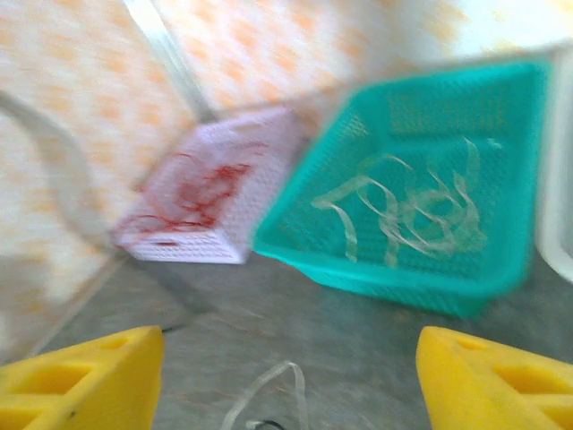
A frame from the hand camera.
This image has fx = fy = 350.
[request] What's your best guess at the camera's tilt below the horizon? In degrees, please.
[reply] 37
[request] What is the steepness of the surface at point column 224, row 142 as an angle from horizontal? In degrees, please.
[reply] 87
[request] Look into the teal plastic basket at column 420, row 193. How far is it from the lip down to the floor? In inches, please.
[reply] 3.9
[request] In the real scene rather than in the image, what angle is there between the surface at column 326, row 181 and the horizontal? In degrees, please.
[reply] 77
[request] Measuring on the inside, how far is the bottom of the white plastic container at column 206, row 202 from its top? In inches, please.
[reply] 3.0
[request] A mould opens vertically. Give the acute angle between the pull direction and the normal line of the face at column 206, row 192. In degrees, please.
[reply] 2
